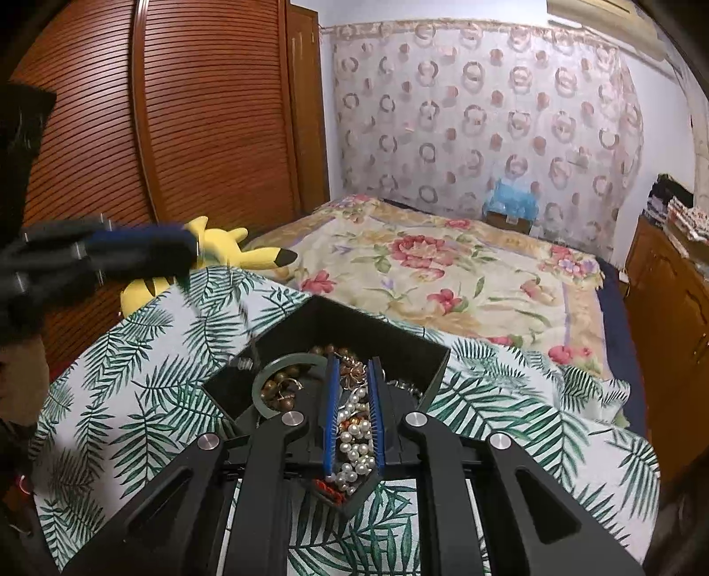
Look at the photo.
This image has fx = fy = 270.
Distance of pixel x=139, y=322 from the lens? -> Somewhere near 31.3 centimetres.
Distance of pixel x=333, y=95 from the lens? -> Somewhere near 177.2 centimetres.
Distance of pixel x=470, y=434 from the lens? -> Somewhere near 17.8 centimetres.
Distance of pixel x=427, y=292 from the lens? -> Somewhere near 78.9 centimetres.
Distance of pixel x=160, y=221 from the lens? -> Somewhere near 75.5 centimetres.
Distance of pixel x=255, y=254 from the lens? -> Somewhere near 72.8 centimetres.
